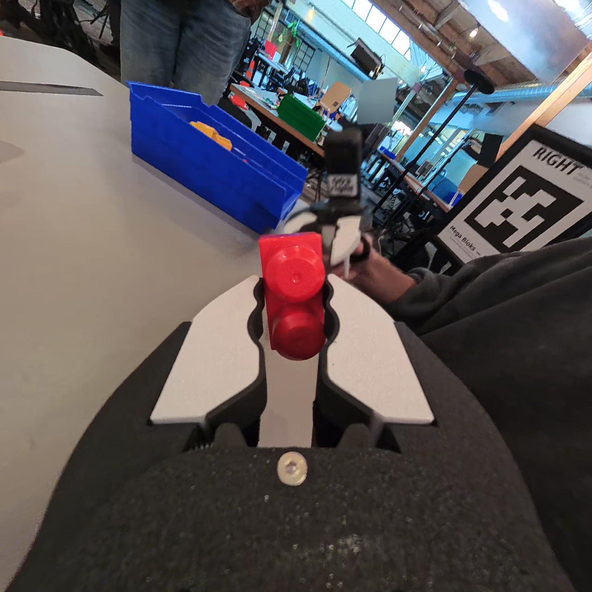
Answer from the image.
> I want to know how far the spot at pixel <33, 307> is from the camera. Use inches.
about 8.0 inches
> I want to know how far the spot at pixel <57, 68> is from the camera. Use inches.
about 19.7 inches
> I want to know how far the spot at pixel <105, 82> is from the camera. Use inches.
about 22.6 inches
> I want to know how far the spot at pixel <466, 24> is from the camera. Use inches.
about 168.4 inches
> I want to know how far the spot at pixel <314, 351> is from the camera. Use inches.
about 4.6 inches
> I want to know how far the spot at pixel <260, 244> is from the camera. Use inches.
about 4.6 inches
